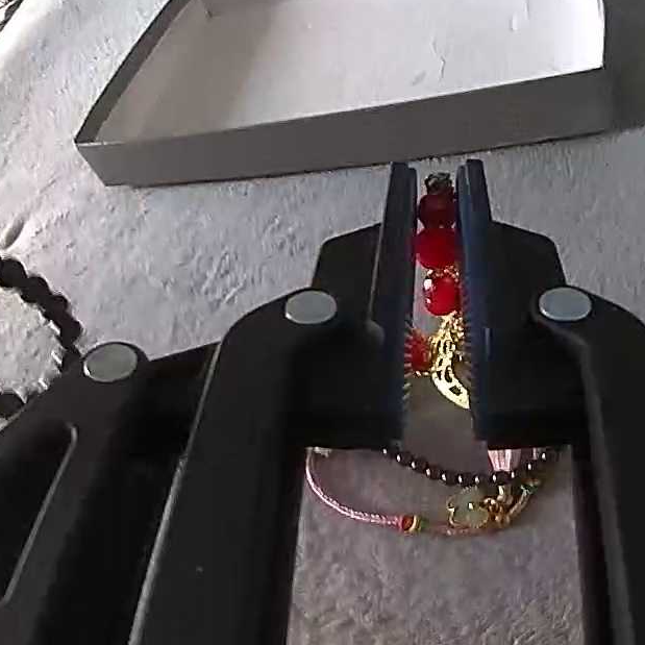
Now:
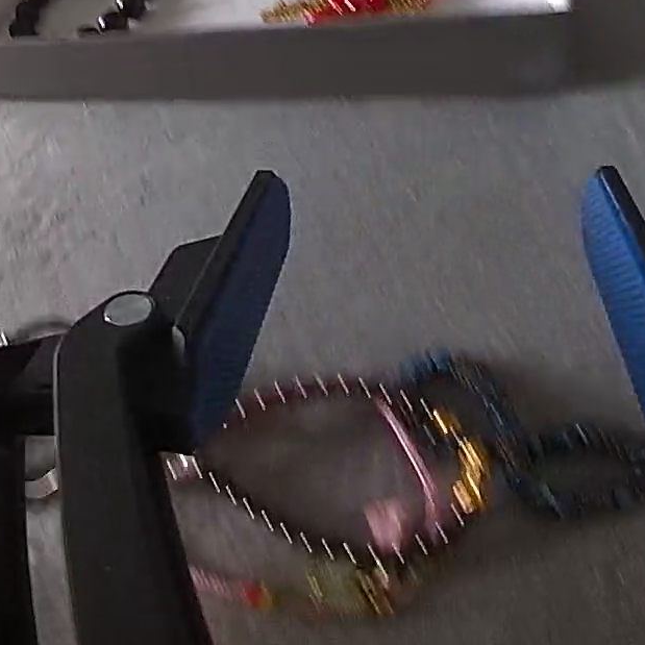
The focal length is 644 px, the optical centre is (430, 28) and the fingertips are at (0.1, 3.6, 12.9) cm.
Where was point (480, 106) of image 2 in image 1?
[548, 148]
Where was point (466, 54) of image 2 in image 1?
[531, 109]
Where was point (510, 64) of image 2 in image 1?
[566, 112]
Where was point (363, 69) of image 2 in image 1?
[452, 130]
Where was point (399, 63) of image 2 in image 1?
[480, 122]
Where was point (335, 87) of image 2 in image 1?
[431, 148]
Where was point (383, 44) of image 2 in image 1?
[466, 107]
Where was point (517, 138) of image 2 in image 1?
[578, 168]
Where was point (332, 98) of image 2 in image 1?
[430, 157]
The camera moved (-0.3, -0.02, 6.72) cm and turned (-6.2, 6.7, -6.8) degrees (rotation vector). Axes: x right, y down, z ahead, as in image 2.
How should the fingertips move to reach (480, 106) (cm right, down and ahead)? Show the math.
Same point in image 1: (548, 148)
Lens distortion: too large to triangulate
Estimated depth ~ 22.2 cm
Right of the camera = (x - centre x) * depth / focal length = (480 - 430) * 22.2 / 644 = 1.7 cm
Down from the camera = (y - centre y) * depth / focal length = (106 - 28) * 22.2 / 644 = 2.7 cm
Offset = (right, down, depth) - fingertips = (1.7, 2.7, 22.2) - (0.1, 3.6, 12.9) = (1.6, -0.9, 9.3) cm
Between the fingers? no
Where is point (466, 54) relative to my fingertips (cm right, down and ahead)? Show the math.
Same point in image 1: (531, 109)
Lens distortion: too large to triangulate
Estimated depth ~ 21.0 cm
Right of the camera = (x - centre x) * depth / focal length = (466 - 430) * 21.0 / 644 = 1.2 cm
Down from the camera = (y - centre y) * depth / focal length = (54 - 28) * 21.0 / 644 = 0.8 cm
Offset = (right, down, depth) - fingertips = (1.2, 0.8, 21.0) - (0.1, 3.6, 12.9) = (1.1, -2.8, 8.1) cm
Between the fingers? no
